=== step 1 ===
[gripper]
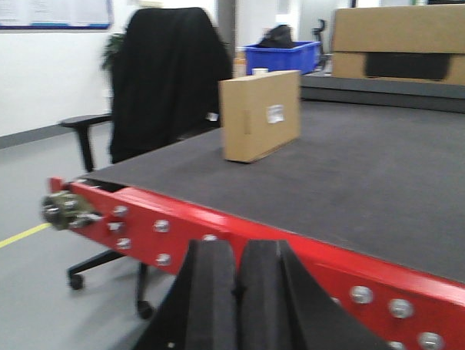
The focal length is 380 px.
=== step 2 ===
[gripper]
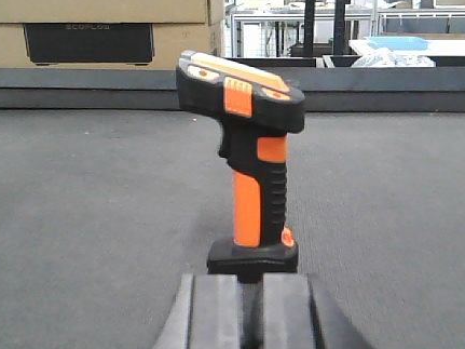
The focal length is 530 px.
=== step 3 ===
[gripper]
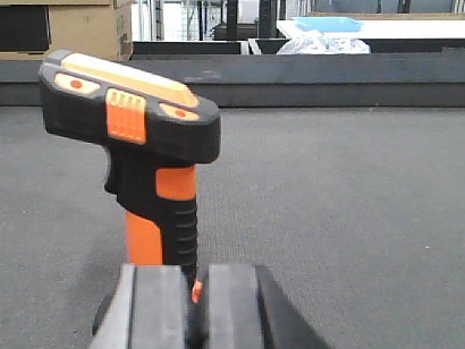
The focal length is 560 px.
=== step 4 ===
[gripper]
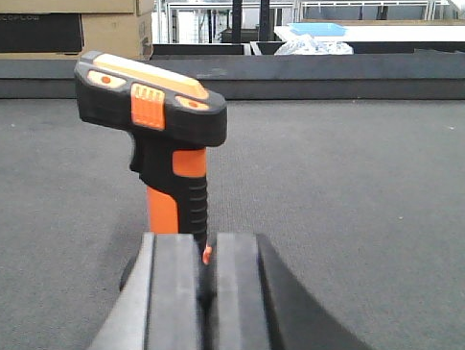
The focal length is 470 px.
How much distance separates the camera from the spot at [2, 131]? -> 73.7cm
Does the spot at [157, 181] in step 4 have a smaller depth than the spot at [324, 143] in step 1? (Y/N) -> Y
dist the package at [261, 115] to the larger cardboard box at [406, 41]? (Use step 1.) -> 83.5cm
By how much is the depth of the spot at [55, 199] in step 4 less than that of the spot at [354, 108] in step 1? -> 66.4cm
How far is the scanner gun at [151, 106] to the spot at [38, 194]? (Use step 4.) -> 30.2cm
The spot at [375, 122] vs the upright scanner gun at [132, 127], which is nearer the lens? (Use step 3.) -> The upright scanner gun at [132, 127]
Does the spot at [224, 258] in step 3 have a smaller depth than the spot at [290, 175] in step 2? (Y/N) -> Y
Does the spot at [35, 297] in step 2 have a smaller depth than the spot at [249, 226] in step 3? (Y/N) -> Y
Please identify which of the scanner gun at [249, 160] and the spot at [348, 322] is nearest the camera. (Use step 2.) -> The spot at [348, 322]
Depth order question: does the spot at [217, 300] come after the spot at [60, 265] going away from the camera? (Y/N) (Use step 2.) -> N
